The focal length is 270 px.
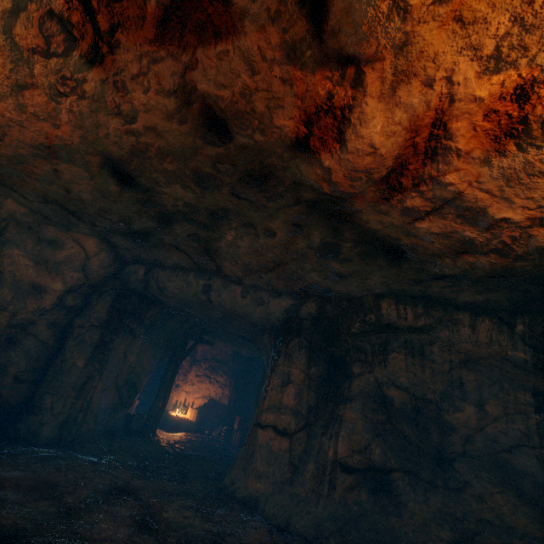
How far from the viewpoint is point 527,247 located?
3355mm

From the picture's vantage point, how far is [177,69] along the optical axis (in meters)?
2.92

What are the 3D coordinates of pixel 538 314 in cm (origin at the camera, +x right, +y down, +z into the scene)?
(544, 86, 555)

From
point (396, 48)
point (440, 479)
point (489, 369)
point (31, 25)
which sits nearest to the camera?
point (396, 48)

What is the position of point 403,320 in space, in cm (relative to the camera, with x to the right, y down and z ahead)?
(309, 113, 641)

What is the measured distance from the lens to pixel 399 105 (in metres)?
2.54

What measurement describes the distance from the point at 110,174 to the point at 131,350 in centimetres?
718

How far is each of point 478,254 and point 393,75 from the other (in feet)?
9.08

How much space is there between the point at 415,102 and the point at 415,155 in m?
0.70

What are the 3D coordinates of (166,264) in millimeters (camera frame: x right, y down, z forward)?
(-3261, -223, 8383)

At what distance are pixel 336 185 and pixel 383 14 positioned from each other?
1602 millimetres

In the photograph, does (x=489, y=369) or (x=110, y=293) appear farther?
(x=110, y=293)

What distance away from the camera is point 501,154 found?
2748mm

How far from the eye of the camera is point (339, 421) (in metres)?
6.79

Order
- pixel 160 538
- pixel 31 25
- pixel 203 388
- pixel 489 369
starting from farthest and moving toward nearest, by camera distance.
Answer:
pixel 203 388 > pixel 489 369 > pixel 160 538 > pixel 31 25

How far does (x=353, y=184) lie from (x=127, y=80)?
2.87 meters

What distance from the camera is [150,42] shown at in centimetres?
283

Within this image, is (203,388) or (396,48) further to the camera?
(203,388)

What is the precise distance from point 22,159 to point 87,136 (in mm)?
1428

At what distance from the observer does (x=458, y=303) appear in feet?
20.3

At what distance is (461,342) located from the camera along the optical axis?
21.0ft

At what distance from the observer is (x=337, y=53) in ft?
7.31

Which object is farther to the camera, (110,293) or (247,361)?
(247,361)
